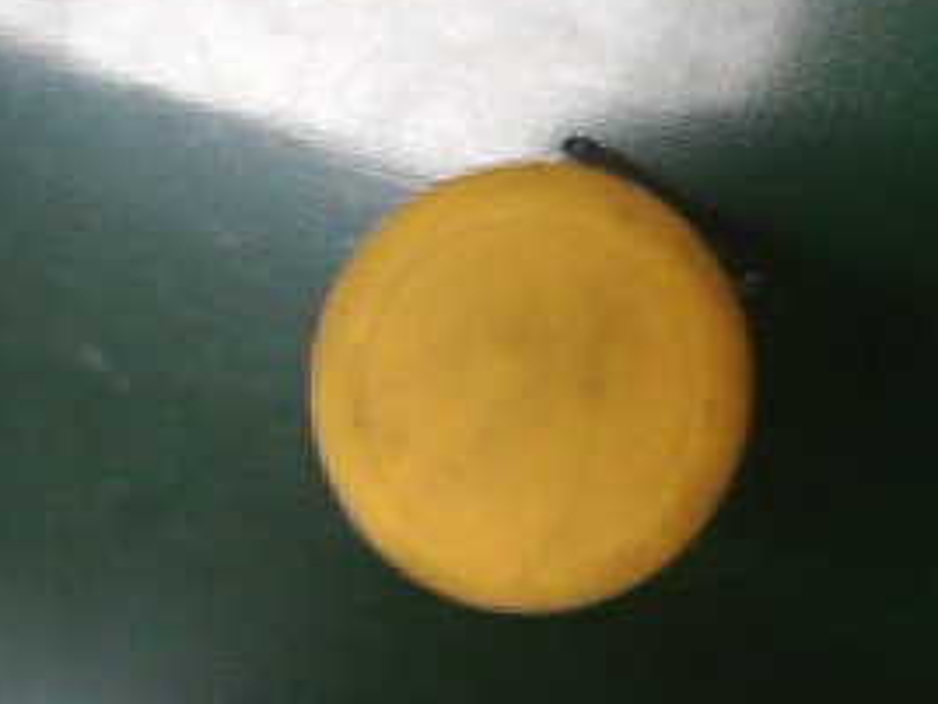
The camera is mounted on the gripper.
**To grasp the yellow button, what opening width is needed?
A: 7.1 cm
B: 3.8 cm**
B

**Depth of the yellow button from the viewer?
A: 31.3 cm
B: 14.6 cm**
B

